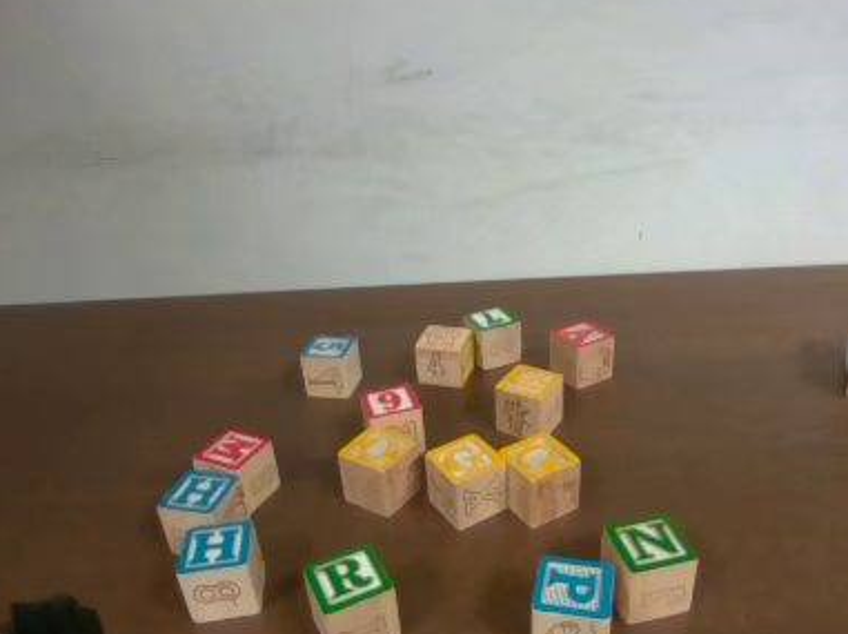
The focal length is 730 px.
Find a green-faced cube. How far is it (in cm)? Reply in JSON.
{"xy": [646, 548], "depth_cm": 29.9}
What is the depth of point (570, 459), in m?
0.354
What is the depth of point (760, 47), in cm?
53.1
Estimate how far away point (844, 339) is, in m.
0.503
